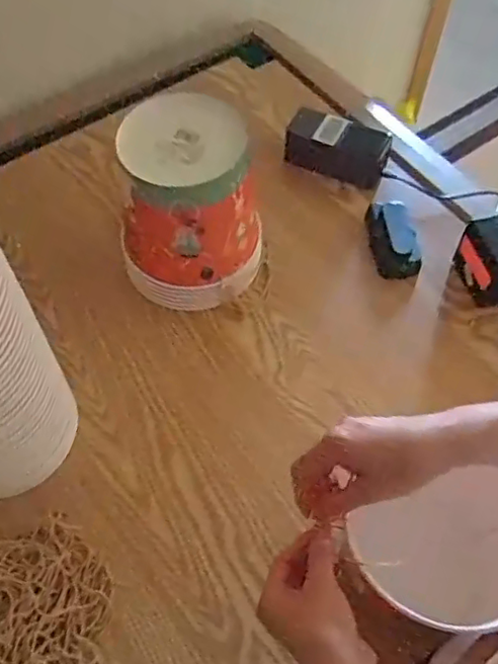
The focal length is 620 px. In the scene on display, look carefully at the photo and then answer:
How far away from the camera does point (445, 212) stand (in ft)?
2.706

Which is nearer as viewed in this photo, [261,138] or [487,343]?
[487,343]

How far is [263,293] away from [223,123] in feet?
0.617

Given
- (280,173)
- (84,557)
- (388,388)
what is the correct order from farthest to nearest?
(280,173) > (388,388) > (84,557)

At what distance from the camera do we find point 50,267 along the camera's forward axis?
752mm

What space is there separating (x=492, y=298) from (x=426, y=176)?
21.6 cm

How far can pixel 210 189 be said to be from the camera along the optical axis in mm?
619

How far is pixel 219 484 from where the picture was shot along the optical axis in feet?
2.022

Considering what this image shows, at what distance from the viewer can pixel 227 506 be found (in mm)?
604

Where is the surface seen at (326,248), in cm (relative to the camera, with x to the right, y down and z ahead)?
(9.5, -9.9, 80.4)

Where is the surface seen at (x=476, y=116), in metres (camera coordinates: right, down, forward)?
(0.743, -0.687, 2.202)

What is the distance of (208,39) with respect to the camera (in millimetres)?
1267

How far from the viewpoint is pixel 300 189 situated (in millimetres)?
859

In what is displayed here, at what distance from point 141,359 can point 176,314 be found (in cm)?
7.7

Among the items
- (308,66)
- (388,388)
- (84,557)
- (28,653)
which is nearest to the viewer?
(28,653)

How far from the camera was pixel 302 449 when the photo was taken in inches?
25.11

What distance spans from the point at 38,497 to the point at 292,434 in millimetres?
269

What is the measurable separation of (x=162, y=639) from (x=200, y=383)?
0.884 feet

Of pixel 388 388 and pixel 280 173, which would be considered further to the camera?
pixel 280 173

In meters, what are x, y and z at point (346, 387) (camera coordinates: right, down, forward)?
(0.108, 0.066, 0.694)

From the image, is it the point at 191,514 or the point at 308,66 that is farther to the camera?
the point at 308,66

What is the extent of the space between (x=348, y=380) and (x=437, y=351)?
112mm

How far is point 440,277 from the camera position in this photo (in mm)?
768
